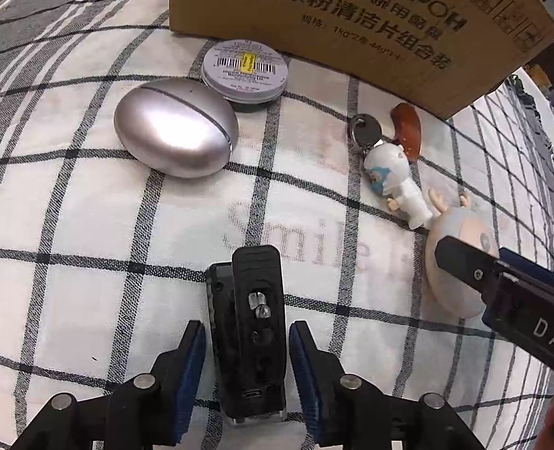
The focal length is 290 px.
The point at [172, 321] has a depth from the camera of 116mm.
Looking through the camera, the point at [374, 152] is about 151mm away.
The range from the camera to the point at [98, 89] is 135mm.
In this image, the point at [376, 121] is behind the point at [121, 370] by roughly 65mm.
